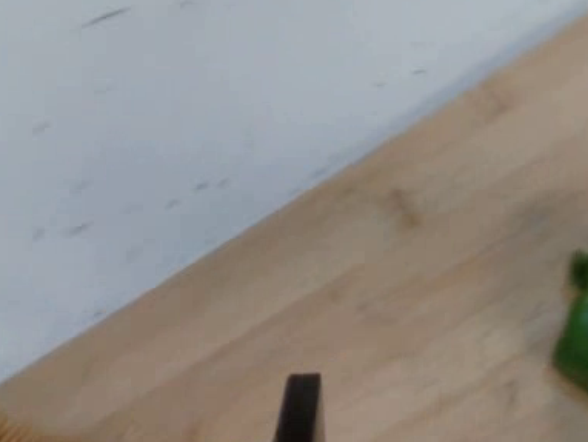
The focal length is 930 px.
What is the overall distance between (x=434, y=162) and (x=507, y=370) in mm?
102

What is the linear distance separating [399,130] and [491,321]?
10.8 cm

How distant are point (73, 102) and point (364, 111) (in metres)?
0.167

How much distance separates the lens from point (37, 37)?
0.544 m

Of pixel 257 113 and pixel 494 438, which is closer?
pixel 494 438

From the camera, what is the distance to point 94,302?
1.588 feet

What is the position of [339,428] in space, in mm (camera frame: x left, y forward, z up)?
(-20, 413, -93)

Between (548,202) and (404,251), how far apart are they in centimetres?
6.9

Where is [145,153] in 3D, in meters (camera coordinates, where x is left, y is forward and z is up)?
(0.078, 0.499, 0.036)

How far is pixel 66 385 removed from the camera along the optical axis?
0.463 metres

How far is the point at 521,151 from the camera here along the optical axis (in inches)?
16.47

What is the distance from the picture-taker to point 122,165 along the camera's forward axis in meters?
0.502

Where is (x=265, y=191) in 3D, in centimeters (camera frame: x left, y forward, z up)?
(1.4, 46.8, 1.5)

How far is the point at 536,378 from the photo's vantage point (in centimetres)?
39.3

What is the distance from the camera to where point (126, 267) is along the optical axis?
1.587 ft

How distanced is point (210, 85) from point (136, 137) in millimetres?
48

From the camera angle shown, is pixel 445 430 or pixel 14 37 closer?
pixel 445 430

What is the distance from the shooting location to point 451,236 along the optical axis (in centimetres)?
42.0

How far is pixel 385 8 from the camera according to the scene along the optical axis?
474 millimetres

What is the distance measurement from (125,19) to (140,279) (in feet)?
0.495
